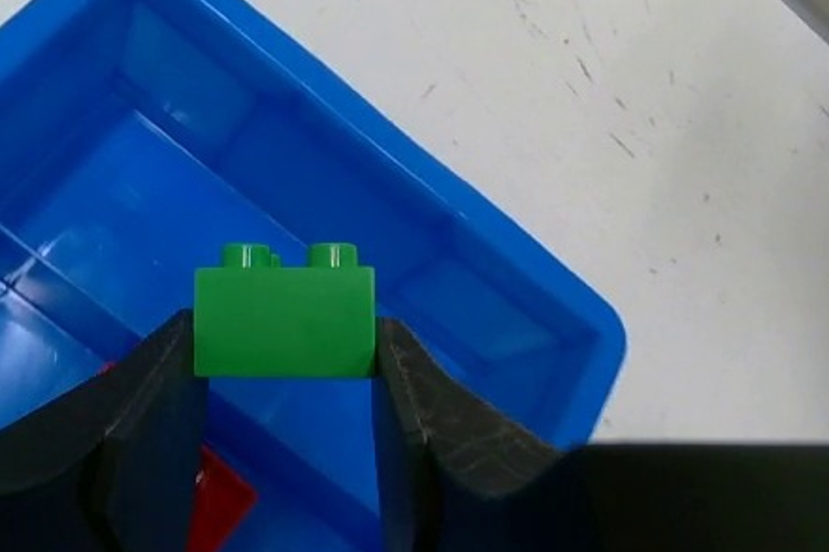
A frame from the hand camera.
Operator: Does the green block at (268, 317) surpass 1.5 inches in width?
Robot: nope
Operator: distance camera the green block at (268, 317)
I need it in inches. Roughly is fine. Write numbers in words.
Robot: five inches
